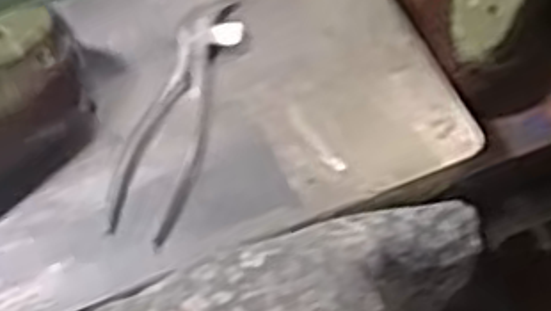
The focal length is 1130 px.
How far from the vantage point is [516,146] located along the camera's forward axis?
847 millimetres

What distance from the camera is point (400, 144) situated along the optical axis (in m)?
0.751

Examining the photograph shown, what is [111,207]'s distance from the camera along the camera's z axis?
2.358 ft

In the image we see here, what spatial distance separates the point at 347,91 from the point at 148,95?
13.6 centimetres

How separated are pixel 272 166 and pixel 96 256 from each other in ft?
0.424

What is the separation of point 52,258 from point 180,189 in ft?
0.303

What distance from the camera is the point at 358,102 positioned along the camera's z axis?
77.1 centimetres

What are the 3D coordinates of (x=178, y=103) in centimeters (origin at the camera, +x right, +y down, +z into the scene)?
(-6.5, -3.4, 75.5)

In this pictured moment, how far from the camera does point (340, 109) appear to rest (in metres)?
0.768

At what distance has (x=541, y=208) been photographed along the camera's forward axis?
100.1cm

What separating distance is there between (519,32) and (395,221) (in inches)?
6.92

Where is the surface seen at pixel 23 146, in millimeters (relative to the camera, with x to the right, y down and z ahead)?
(-159, -6, 715)

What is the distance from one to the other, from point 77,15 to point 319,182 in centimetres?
20.3

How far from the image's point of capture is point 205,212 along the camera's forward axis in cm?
71.6

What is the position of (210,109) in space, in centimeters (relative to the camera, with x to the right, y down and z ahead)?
(-4.4, -3.1, 76.0)

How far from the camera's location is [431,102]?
77.2cm

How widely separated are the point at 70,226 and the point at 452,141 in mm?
256

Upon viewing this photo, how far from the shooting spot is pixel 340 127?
0.760 metres
